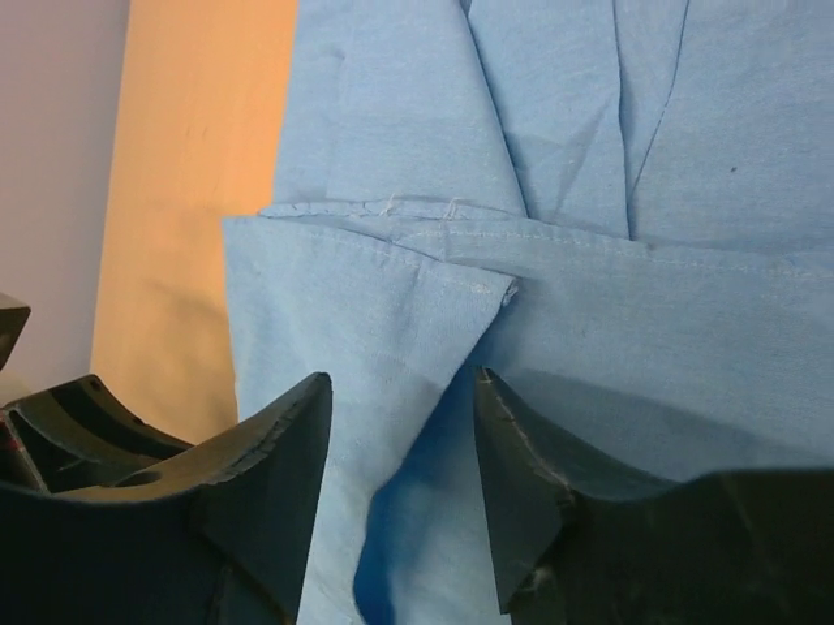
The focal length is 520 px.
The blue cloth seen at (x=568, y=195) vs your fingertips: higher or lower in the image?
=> Higher.
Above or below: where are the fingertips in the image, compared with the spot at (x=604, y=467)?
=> Above.
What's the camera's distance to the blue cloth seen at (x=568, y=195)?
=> 15.9 cm.
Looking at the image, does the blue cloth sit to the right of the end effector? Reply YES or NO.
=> YES.
